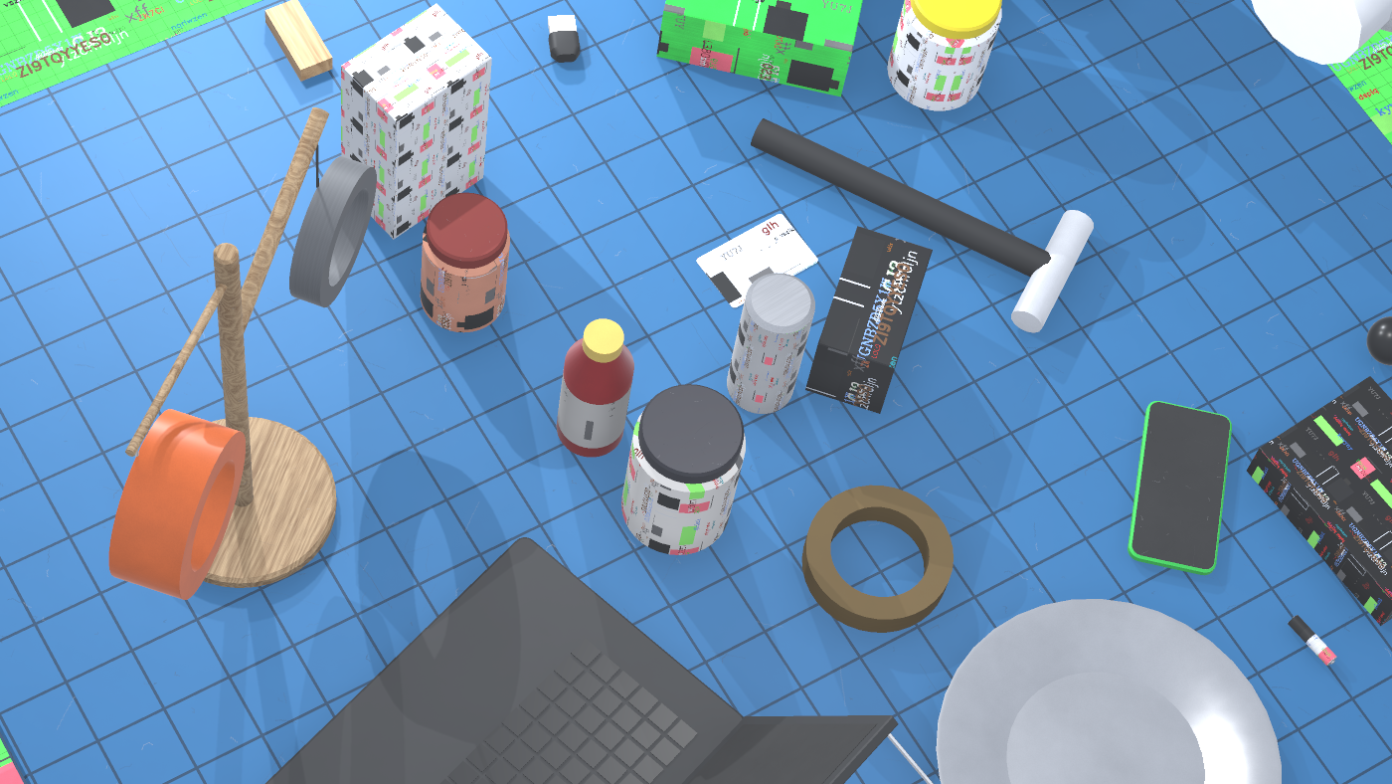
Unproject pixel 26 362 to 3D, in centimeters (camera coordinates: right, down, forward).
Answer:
(-51.5, -2.3, 229.7)

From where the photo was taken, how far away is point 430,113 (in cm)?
226.8

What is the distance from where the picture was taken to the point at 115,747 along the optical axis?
2153mm

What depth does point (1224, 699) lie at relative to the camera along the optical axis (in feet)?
7.375

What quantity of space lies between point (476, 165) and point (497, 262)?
0.482ft

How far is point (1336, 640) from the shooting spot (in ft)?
7.534

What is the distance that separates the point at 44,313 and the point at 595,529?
0.462 m

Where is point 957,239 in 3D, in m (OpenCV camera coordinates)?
(0.213, -0.124, 2.422)

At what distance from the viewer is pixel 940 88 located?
2.462 metres

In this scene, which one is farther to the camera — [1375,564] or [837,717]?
[1375,564]

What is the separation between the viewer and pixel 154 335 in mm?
2319

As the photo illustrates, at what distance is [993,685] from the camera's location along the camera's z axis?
2.236m

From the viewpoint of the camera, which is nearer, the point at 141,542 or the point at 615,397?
the point at 141,542

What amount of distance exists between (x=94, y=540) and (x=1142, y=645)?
31.24 inches

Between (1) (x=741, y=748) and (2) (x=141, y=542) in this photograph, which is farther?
(1) (x=741, y=748)

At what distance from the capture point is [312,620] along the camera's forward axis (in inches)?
87.29

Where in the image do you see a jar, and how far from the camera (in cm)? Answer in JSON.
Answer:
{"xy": [683, 470], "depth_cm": 216.1}

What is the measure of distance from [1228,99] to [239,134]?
83.2 cm
